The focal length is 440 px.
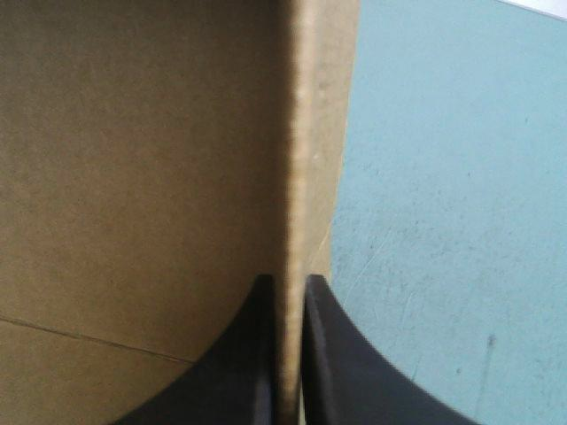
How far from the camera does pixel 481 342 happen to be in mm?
358

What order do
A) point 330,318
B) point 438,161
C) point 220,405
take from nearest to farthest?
point 220,405 < point 330,318 < point 438,161

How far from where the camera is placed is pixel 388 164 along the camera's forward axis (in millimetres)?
405

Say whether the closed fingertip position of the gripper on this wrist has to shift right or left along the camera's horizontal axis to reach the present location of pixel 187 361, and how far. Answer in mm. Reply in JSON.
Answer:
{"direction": "left", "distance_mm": 39}

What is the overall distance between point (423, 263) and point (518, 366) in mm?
106

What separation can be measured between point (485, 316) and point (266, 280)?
0.314 m

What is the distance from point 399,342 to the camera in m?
0.354

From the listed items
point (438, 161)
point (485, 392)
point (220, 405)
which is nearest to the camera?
point (220, 405)

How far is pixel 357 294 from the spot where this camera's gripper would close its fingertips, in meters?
0.255

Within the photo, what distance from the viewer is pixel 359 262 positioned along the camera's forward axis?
37.3 centimetres

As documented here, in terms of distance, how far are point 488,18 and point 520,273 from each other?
10.53 inches

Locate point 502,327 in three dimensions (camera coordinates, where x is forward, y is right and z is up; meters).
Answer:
(0.364, 0.181, -0.111)

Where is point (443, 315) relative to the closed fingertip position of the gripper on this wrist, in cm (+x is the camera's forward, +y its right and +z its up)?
(24.1, 13.1, -7.0)

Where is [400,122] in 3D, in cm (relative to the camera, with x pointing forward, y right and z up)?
(41.9, 11.2, 6.6)

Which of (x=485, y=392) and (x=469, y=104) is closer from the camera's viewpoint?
(x=485, y=392)

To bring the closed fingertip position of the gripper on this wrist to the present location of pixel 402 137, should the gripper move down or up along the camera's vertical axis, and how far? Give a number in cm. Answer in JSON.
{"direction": "up", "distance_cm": 8.3}

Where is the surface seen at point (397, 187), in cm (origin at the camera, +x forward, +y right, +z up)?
(39.8, 10.4, 0.4)

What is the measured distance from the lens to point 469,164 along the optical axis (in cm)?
41.0

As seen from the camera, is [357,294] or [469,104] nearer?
[357,294]

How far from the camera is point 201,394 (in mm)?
67

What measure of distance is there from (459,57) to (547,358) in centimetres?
28.7

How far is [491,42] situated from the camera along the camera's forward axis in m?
0.455

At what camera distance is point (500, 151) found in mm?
416

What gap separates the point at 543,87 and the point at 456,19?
111 mm

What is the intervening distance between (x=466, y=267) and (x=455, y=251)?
16mm

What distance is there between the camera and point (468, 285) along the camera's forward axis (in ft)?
1.222

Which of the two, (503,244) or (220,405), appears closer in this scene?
(220,405)
